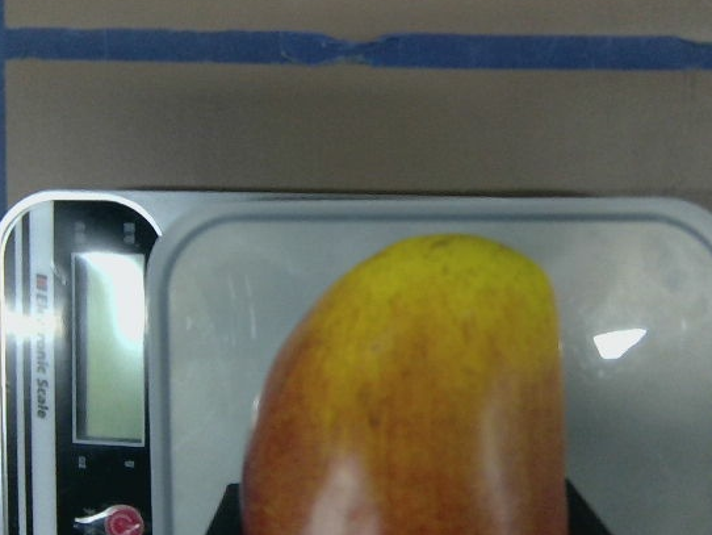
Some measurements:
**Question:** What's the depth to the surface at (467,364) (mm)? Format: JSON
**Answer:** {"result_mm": 133}

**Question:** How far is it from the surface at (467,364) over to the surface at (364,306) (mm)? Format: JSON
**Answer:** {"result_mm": 27}

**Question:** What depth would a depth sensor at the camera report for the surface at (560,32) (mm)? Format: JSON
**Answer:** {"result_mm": 188}

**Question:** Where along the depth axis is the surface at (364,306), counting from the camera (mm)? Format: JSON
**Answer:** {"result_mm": 143}

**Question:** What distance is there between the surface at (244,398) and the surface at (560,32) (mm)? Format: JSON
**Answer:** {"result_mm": 146}

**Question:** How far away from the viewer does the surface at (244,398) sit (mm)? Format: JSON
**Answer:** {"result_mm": 177}

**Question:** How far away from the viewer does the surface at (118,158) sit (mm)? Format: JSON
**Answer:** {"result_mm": 196}

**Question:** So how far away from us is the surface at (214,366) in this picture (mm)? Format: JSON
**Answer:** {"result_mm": 178}

